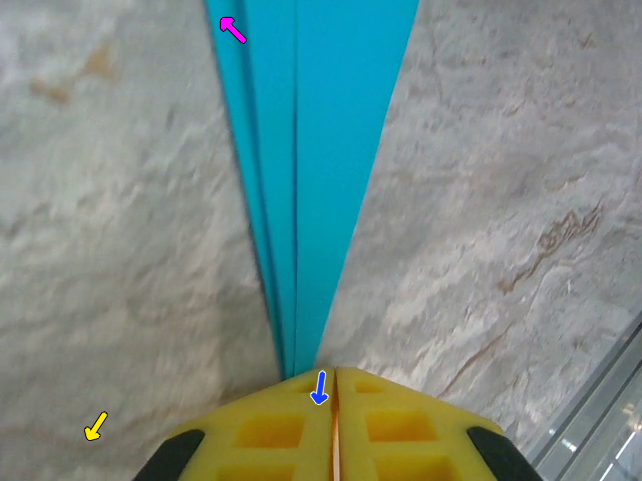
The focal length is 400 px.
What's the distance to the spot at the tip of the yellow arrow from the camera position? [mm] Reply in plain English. Looks like 65 mm.
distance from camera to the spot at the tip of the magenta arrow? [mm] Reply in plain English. Its depth is about 66 mm.
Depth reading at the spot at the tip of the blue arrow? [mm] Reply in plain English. It's roughly 72 mm from the lens.
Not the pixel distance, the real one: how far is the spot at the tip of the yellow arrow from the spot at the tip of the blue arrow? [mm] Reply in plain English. Best guess: 39 mm.
